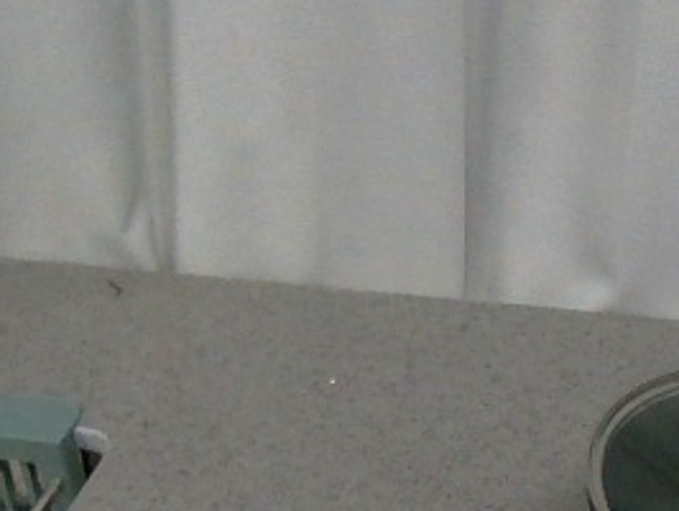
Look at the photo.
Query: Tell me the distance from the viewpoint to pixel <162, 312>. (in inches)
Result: Its depth is about 27.9 inches.
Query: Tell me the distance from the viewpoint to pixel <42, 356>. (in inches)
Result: Its depth is about 26.4 inches.
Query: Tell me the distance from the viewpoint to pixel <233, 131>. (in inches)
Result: Its depth is about 27.4 inches.
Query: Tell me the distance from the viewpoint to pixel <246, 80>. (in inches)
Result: Its depth is about 26.6 inches.
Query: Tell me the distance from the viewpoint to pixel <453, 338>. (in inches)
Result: Its depth is about 26.3 inches.
